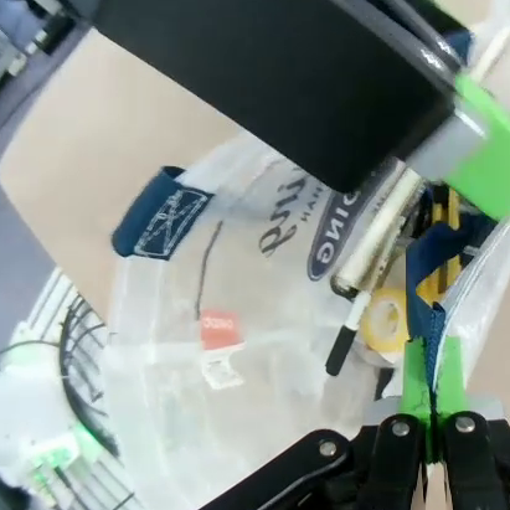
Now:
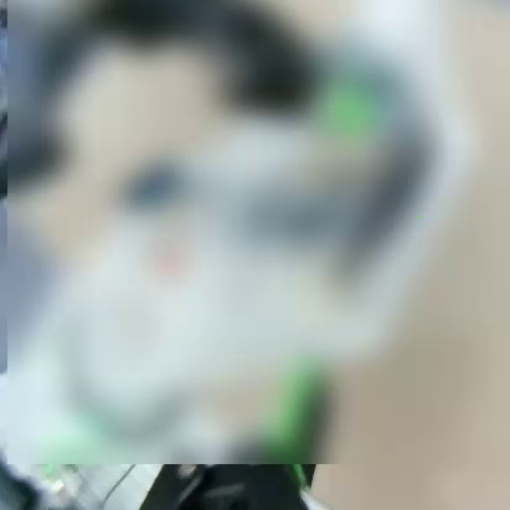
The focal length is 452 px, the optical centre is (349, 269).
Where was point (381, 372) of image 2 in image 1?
hidden
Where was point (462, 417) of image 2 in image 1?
out of view
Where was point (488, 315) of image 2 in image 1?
out of view
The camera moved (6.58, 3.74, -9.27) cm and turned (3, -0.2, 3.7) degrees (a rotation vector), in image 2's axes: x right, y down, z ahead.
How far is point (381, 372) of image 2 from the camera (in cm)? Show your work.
Same point in image 1: hidden, so can't triangulate
Depth by eye ~ 44.7 cm
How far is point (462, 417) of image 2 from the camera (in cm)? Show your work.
Same point in image 1: out of view, so can't triangulate
Depth by eye ~ 42.7 cm
